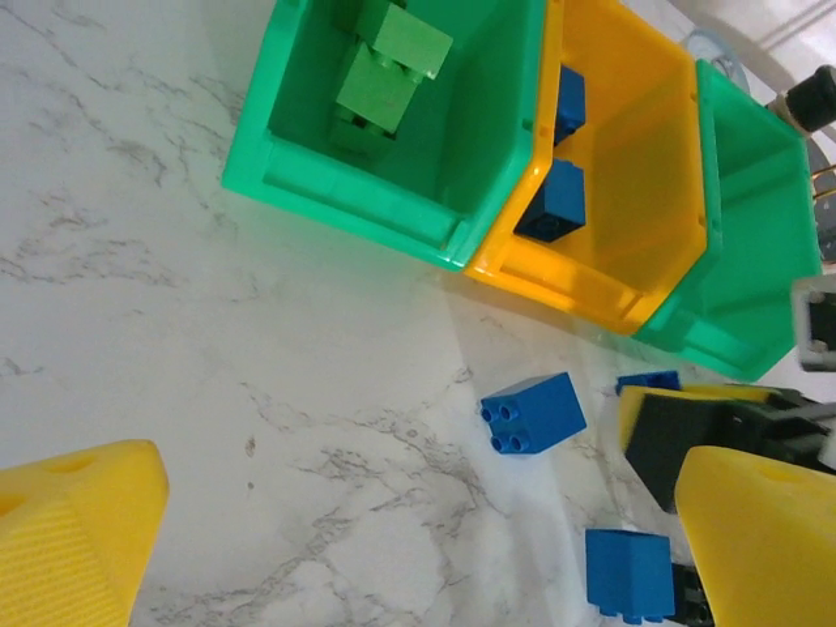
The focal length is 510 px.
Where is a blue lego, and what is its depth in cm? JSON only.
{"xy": [529, 417], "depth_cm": 25.5}
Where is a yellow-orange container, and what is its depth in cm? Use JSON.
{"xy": [655, 123], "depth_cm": 32.7}
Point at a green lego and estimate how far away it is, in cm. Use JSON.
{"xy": [393, 32], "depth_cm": 21.6}
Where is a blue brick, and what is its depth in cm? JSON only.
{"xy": [555, 212], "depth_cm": 29.4}
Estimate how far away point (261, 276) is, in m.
0.241
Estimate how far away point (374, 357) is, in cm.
25.8
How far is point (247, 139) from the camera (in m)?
0.204
